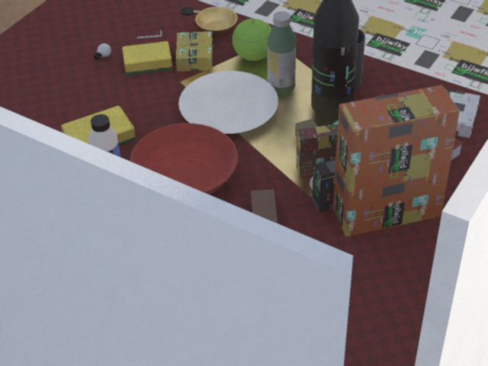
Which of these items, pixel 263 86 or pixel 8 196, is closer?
pixel 8 196

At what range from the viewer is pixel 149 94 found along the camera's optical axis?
1703 millimetres

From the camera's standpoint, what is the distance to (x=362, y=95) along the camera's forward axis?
1.686 meters

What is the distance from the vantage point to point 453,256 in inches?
26.04

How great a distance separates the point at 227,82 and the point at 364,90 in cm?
25.4

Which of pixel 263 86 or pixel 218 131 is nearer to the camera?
pixel 218 131

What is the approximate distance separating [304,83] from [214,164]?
0.917ft

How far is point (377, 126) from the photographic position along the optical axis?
4.234ft

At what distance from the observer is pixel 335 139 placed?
1489 millimetres

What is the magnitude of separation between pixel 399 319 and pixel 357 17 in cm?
51.4

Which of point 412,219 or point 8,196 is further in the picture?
point 412,219

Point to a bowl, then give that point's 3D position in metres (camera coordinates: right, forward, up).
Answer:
(188, 155), at (-0.094, 1.568, 0.047)

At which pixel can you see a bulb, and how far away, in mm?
[103,51], 1772 mm

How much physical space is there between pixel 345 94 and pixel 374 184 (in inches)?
11.41

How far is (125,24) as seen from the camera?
1872 millimetres

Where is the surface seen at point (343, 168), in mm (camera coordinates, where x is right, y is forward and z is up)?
(148, 1373, 21)

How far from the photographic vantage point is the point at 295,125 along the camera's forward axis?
159.6 cm

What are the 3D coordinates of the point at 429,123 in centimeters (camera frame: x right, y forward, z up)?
(26.5, 131.3, 8.4)

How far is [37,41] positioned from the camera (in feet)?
6.020
